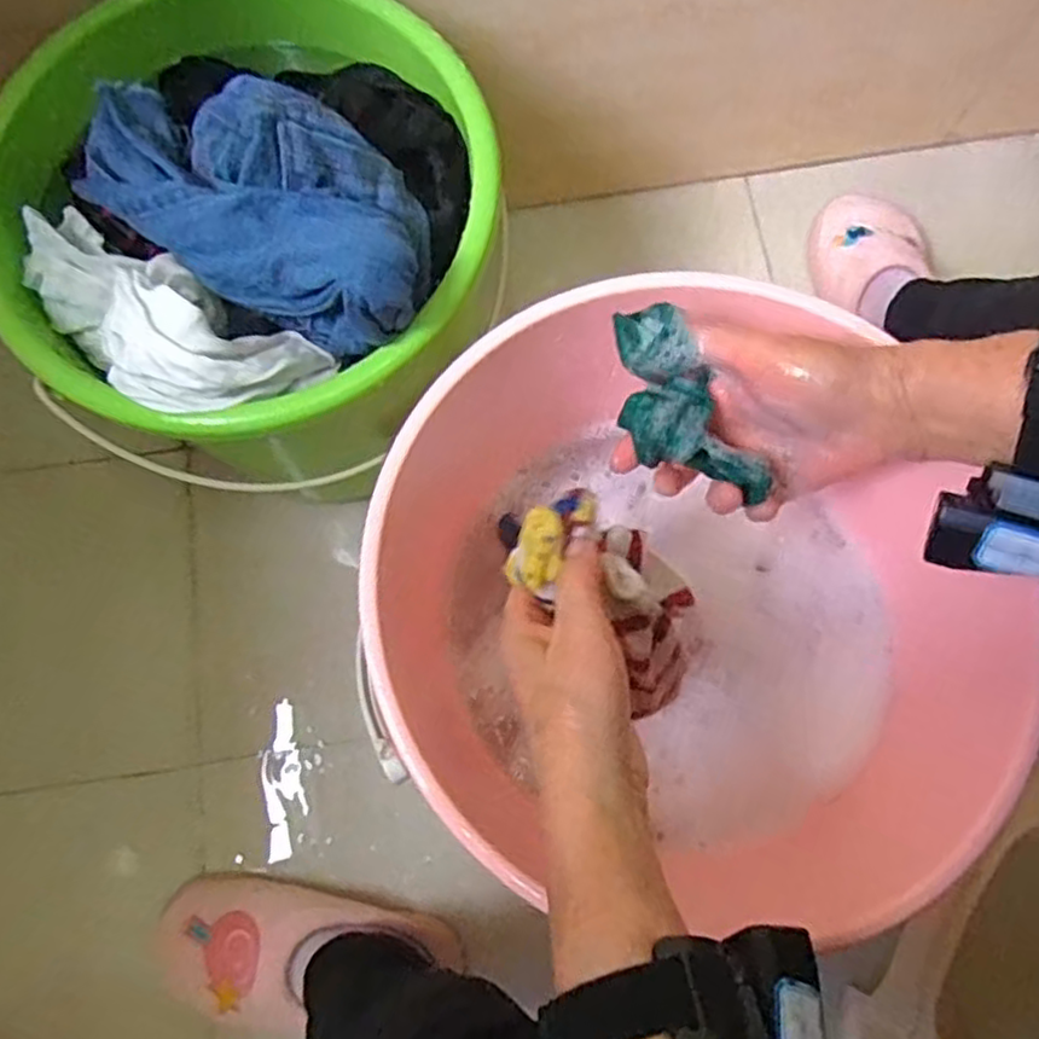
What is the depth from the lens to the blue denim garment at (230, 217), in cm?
46.6
